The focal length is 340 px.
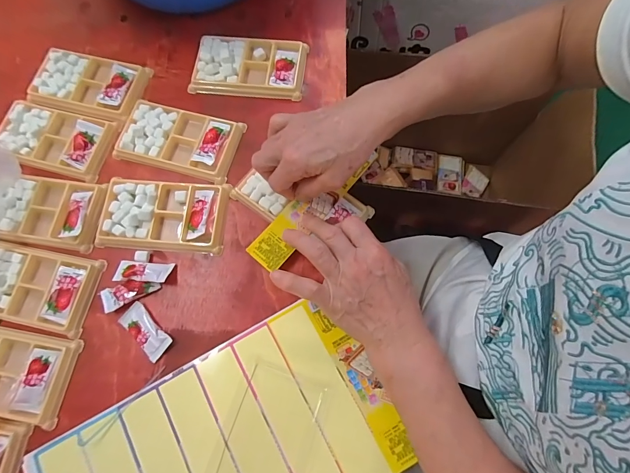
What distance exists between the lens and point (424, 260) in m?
0.457

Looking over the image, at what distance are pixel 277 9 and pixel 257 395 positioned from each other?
466 millimetres

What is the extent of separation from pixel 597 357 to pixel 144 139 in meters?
0.448

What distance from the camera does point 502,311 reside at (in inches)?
10.90

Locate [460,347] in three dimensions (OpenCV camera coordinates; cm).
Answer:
(13.7, 10.4, 32.0)

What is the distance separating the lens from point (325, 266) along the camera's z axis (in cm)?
29.7

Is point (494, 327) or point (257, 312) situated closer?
point (494, 327)

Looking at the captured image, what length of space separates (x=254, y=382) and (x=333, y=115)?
25.8cm

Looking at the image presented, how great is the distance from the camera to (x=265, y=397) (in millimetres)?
321

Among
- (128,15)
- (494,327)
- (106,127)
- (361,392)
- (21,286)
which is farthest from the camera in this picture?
(128,15)

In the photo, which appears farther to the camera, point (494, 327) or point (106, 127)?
point (106, 127)

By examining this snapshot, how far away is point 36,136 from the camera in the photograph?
395 mm

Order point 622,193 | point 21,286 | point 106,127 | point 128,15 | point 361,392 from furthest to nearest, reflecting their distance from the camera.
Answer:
point 128,15 > point 106,127 > point 21,286 > point 361,392 > point 622,193

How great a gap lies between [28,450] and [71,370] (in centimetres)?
7.6

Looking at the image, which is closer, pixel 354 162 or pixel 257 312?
pixel 354 162

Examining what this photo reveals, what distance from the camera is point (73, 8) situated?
46.2 centimetres

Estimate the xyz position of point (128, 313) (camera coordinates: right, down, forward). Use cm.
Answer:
(-18.8, 7.8, 34.3)

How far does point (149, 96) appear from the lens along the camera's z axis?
16.58 inches

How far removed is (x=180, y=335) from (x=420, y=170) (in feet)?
2.857

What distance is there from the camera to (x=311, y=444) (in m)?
0.309

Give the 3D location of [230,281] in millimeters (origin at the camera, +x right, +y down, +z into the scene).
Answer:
(-88, 46, 354)

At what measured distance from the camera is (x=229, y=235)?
1.204 feet

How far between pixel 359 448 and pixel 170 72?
1.552 feet
